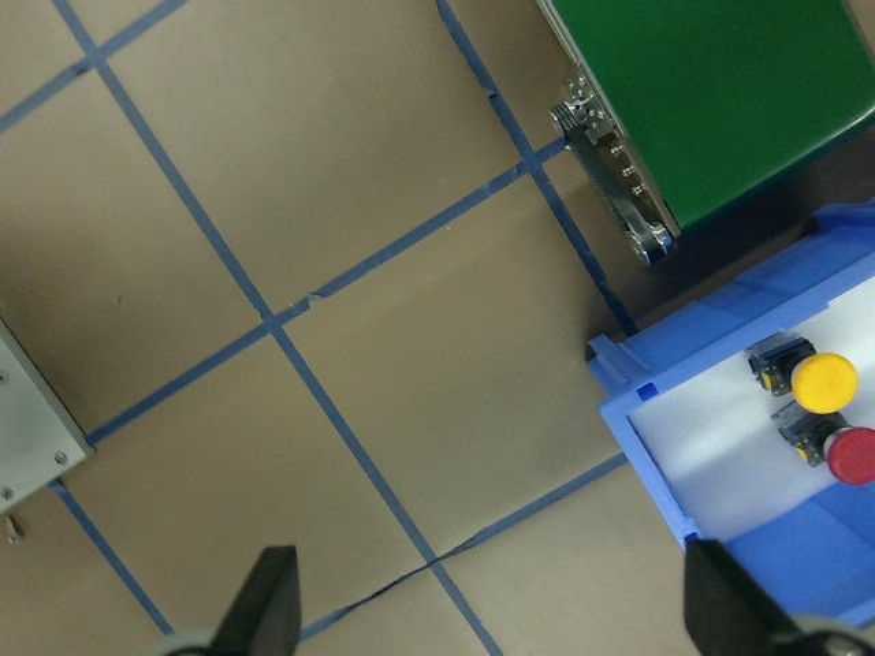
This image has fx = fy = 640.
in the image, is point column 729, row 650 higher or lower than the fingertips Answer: Lower
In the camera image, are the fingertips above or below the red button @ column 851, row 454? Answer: Below
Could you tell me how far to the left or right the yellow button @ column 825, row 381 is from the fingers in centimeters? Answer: Right 22.2 cm
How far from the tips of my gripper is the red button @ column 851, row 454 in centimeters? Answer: 33.9 cm
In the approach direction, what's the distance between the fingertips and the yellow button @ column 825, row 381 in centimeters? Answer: 23.0 cm
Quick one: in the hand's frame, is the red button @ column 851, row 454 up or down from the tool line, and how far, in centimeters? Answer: Down 4.7 cm
